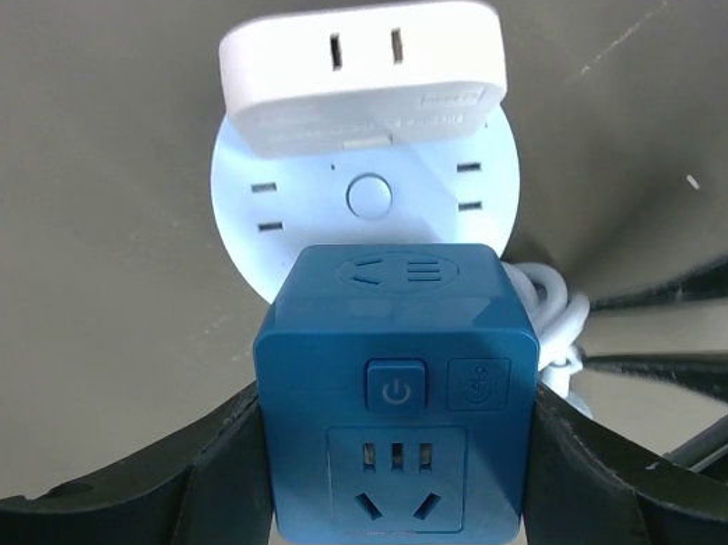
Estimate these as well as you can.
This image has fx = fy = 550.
How broad is the blue cube socket at pixel (397, 351)? In millimeters, please.
Answer:
58 millimeters
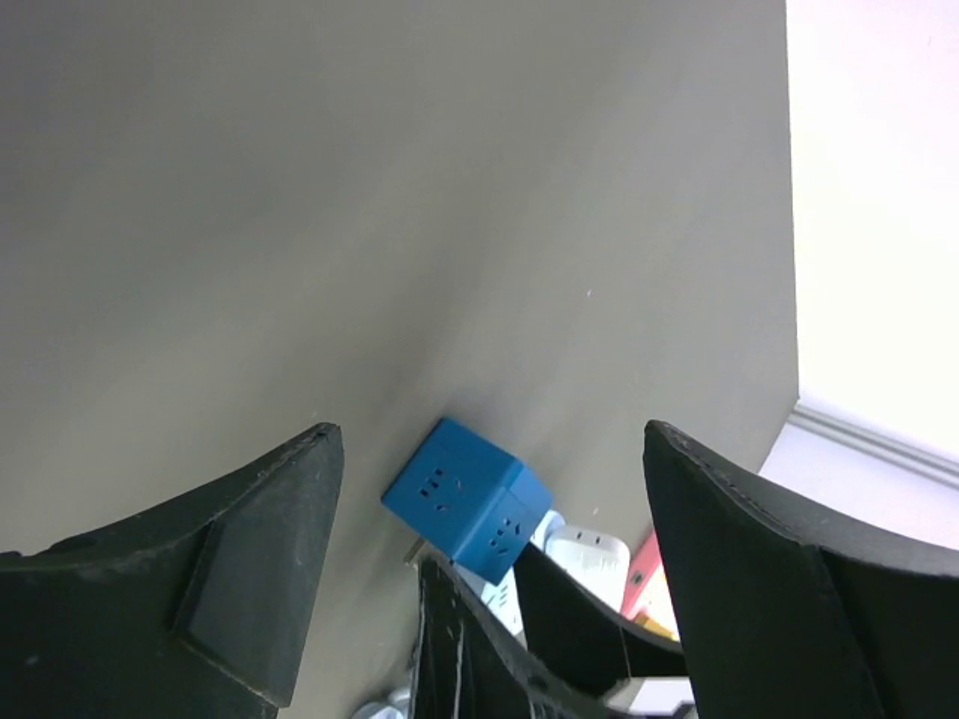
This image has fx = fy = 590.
How broad is the blue plug block at pixel (465, 493)? In millimeters, please.
Answer:
76 millimeters
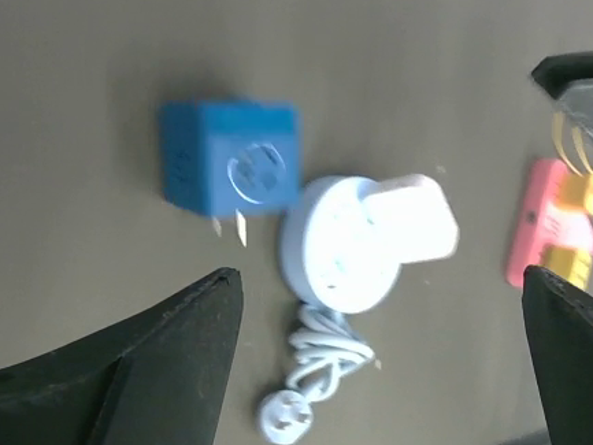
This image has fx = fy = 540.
How broad is the white plug at pixel (285, 415)? In millimeters, please.
Answer:
37 millimeters
